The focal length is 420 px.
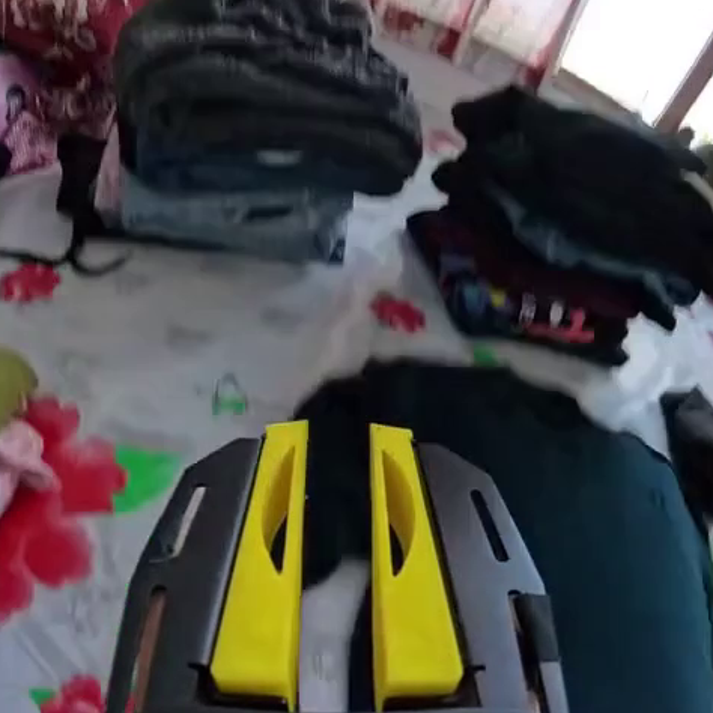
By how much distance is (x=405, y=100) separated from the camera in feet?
1.560

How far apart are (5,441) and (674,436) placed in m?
0.970

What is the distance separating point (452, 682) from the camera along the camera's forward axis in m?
0.054

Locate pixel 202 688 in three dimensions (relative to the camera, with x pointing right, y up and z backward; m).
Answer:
(-0.025, -0.052, -0.051)

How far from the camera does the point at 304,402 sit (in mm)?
458

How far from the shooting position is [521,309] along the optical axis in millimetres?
617

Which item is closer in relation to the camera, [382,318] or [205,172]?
[205,172]

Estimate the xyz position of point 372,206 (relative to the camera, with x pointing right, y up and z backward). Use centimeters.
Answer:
(3.3, 30.8, -85.2)

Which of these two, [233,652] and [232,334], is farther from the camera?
[232,334]

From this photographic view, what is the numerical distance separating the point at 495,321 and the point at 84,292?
0.574 meters

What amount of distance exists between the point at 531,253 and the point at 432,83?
4.589 ft

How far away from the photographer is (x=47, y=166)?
656mm

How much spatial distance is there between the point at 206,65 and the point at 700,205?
0.624 m

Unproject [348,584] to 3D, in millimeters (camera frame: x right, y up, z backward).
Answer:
(-7, -200, -338)

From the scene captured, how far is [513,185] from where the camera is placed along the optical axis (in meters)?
0.504

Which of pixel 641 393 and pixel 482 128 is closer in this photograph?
pixel 482 128

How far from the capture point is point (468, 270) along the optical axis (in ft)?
2.084

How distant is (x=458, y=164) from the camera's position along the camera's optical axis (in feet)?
2.130

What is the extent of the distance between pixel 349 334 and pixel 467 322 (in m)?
0.195

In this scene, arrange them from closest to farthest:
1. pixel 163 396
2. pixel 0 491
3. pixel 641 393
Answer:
pixel 0 491, pixel 163 396, pixel 641 393

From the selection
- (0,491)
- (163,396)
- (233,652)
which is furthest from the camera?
(163,396)

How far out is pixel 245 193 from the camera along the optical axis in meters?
0.521

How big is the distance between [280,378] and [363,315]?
179 millimetres
